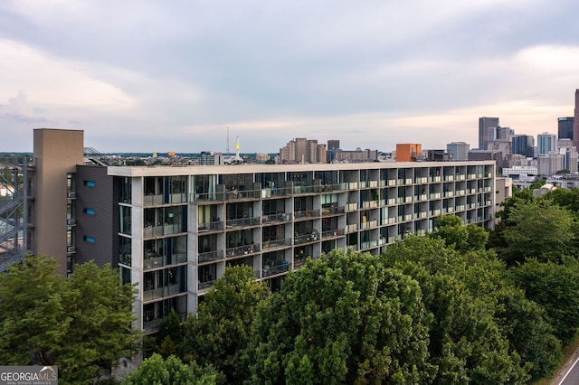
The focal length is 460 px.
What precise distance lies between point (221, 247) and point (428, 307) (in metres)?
18.9

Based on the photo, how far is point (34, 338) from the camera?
2388 cm

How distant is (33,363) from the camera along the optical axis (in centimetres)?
2517

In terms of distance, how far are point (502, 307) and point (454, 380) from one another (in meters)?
10.0

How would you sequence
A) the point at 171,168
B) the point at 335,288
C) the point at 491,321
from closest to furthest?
the point at 335,288 < the point at 491,321 < the point at 171,168

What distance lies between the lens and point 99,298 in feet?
88.5

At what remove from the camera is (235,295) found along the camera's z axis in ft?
98.9

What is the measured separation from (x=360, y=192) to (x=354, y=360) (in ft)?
110

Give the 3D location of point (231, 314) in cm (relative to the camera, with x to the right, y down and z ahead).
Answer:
(-373, 778, 2969)

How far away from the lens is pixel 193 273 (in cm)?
3697

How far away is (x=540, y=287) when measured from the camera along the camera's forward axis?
37.7 meters

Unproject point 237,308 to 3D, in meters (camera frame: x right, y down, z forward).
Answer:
(-3.35, 7.50, 29.95)

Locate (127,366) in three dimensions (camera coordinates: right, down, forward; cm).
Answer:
(-1162, 1247, 3325)

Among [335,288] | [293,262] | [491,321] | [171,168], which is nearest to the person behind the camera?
[335,288]

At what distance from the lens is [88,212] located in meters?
38.8

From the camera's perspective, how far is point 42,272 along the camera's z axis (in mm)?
26656

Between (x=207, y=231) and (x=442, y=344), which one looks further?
(x=207, y=231)

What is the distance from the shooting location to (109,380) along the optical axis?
27000mm

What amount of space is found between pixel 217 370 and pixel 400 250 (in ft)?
55.7

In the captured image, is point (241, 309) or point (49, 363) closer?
point (49, 363)

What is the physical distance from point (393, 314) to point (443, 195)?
49.4 meters

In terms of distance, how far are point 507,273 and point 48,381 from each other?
3577cm

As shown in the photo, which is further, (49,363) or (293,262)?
(293,262)
